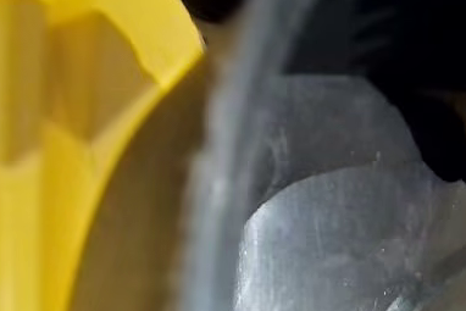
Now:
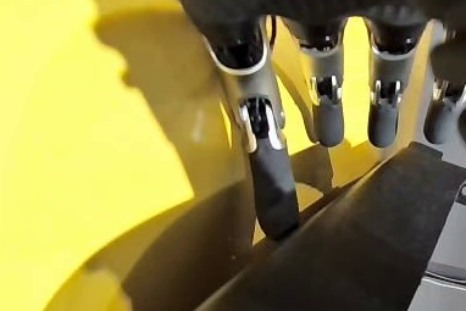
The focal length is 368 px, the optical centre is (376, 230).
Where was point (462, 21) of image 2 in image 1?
on the gripper
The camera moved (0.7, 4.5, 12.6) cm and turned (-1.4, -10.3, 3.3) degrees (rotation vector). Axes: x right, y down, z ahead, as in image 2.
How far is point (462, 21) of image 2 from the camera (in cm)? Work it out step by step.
Match in image 1: it moves with the camera, so can't triangulate
Depth by eye ≈ 5.2 cm
